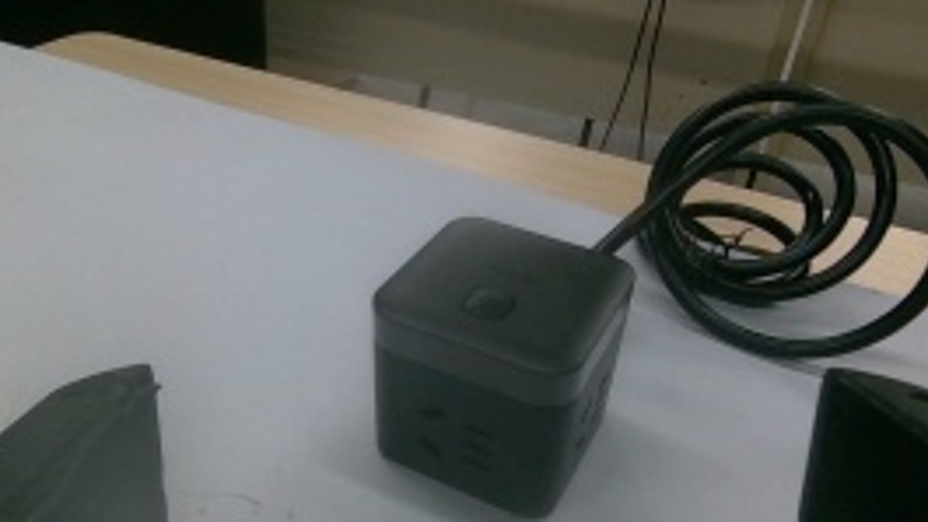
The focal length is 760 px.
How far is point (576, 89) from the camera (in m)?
1.457
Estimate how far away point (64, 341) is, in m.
0.280
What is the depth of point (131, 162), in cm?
39.0
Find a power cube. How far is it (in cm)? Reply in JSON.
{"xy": [502, 366], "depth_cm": 18.9}
